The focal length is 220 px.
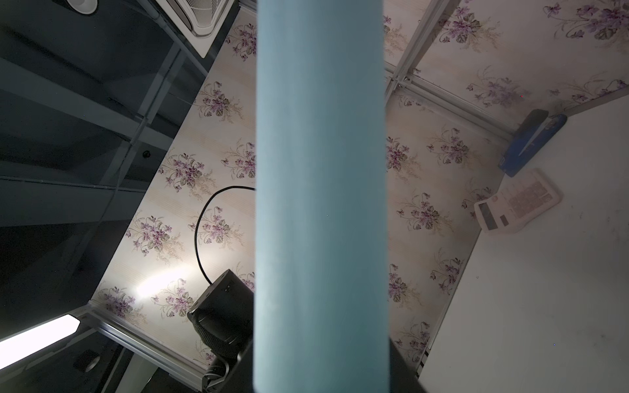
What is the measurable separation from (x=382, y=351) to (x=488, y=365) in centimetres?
54.1

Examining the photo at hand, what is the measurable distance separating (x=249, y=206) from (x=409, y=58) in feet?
2.021

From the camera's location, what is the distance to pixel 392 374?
0.070 meters

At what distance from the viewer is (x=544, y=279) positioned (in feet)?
1.298

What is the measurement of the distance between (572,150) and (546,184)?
7.9 cm

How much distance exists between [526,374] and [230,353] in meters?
0.519

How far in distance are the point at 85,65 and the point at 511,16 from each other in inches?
114.57

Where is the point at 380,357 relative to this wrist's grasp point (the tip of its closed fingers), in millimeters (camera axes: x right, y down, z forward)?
(17, -8, -33)

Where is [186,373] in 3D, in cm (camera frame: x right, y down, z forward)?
(-38.0, 48.4, 64.0)

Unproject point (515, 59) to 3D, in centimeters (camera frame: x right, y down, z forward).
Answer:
(44.9, -28.6, 49.8)

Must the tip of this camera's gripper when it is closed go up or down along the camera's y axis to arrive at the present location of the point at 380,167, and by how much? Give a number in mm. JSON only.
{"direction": "up", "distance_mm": 58}

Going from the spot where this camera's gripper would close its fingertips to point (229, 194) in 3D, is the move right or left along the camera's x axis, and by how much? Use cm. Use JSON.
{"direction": "left", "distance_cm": 27.9}

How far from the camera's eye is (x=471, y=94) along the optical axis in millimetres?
638

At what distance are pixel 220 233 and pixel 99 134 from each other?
243.8 centimetres

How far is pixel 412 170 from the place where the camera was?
27.81 inches

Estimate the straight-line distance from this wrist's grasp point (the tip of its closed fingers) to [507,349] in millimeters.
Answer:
509

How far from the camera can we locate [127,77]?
7.147 feet

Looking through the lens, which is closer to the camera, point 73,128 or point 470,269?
point 470,269

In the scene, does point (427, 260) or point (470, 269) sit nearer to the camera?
point (470, 269)

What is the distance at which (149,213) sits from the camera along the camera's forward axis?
699 mm

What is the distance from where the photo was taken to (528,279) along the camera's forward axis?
1.381ft

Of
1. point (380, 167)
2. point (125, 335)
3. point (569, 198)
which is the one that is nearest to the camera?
point (380, 167)

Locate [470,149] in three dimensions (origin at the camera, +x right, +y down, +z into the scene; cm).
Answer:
(48.8, -13.5, 70.2)

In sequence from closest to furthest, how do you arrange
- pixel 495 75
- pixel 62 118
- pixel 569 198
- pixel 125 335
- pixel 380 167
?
pixel 380 167 → pixel 569 198 → pixel 495 75 → pixel 125 335 → pixel 62 118

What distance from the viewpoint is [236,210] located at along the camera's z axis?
70.4 centimetres

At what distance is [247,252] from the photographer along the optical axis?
0.696 m
